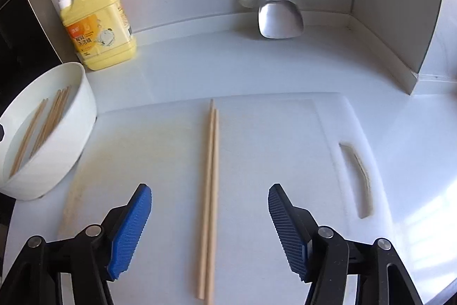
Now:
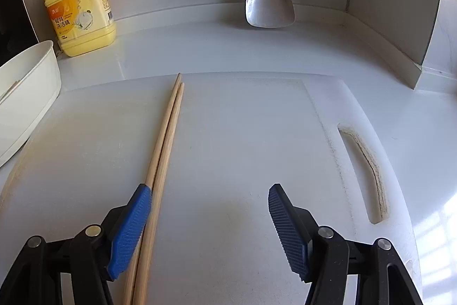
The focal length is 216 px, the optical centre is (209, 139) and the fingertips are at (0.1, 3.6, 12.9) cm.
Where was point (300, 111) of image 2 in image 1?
[310, 130]
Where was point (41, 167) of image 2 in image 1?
[103, 187]
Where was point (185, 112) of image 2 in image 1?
[222, 136]
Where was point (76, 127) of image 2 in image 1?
[127, 150]
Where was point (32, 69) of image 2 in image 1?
[74, 99]
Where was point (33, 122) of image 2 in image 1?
[79, 146]
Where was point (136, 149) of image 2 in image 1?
[189, 170]
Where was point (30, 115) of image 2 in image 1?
[77, 141]
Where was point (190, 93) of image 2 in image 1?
[223, 118]
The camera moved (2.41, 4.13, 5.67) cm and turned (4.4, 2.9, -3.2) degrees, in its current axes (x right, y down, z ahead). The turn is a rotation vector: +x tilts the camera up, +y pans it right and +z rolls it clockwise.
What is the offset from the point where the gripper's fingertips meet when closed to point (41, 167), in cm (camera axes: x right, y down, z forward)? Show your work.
Same point in image 1: (103, 187)
Lens distortion: too large to triangulate
Depth ≈ 16.9 cm
Right of the camera ≈ -17.2 cm
Down from the camera ≈ 2.9 cm
Offset = (right, down, depth) - fingertips = (-17.2, 2.9, 16.9) - (0.1, 3.6, 12.9) = (-17.3, -0.7, 4.0) cm
Between the fingers? no
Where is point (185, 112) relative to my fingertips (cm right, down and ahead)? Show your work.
Same point in image 1: (222, 136)
Lens distortion: small
Corrected for the turn = (222, 136) rotated by (-4.4, -2.9, 3.2) degrees = (211, 153)
Shift in y = 153 - 112 = 41 px
Pixels from centre = 153 - 139 = 14 px
Depth = (focal length · move down - pixels from centre · move ahead) / shift = (216 · 4.13 - 14 · 5.67) / 41 = (892.08 - 79.38) / 41 = 812.7 / 41 = 19.8 cm
Right of the camera = (x - centre x) · depth / focal length = (185 - 209) · 19.8 / 216 = -2.2 cm
Down from the camera = (y - centre y) · depth / focal length = (112 - 139) · 19.8 / 216 = -2.5 cm
Offset = (right, down, depth) - fingertips = (-2.2, -2.5, 19.8) - (0.1, 3.6, 12.9) = (-2.3, -6.1, 6.9) cm
Between the fingers? no
